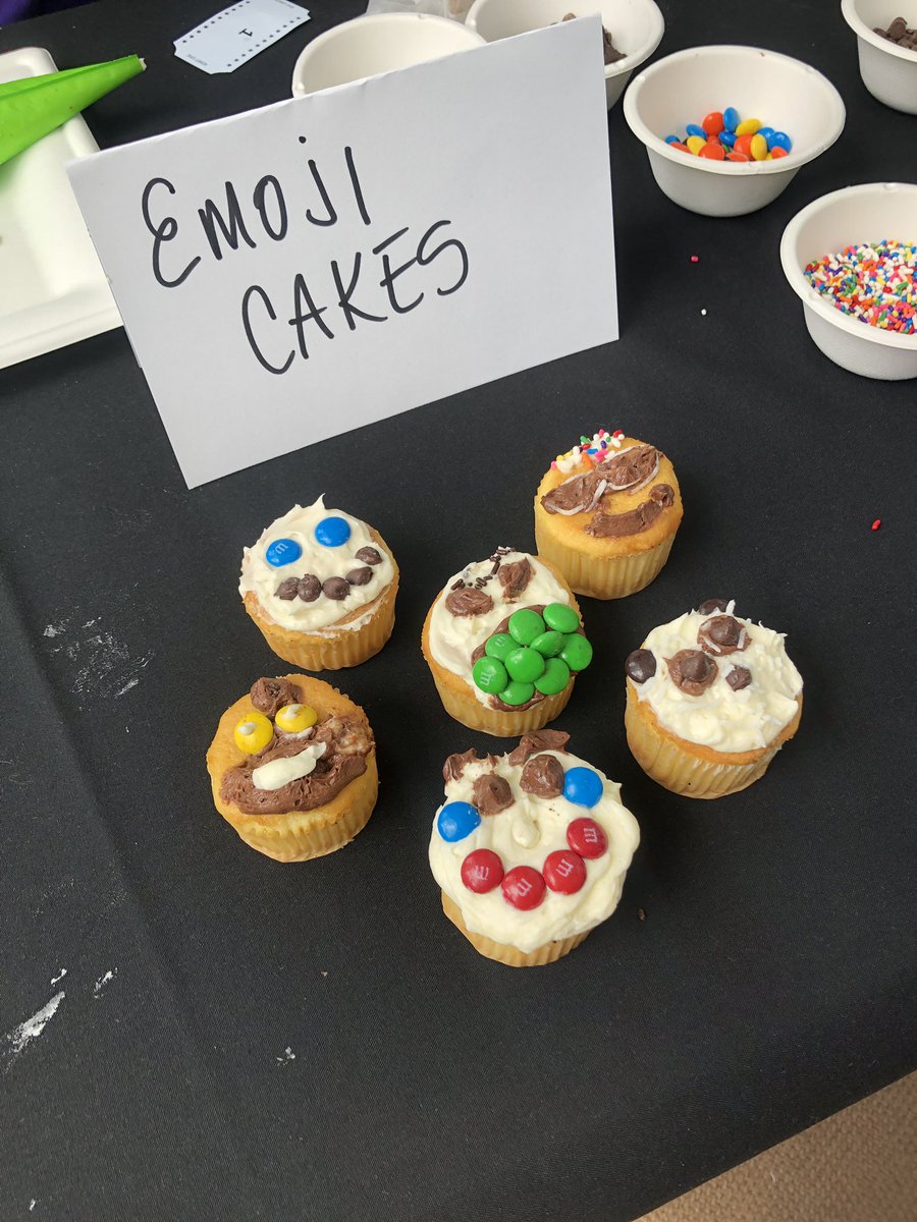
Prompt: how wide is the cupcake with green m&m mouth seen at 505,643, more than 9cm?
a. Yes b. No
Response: b

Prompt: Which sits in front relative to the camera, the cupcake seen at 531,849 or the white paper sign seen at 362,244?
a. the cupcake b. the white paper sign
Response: a

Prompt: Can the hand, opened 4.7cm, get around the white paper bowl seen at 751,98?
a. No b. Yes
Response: a

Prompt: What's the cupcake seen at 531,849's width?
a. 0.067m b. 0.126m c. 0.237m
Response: a

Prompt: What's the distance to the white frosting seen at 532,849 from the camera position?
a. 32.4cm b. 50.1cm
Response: b

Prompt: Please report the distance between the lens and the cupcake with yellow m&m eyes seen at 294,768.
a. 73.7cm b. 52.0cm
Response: b

